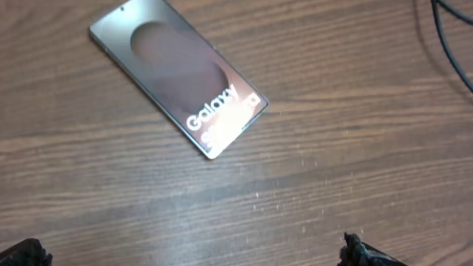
From end to end, how long is the phone?
a) 23 centimetres
b) 32 centimetres
c) 16 centimetres
d) 45 centimetres
Answer: c) 16 centimetres
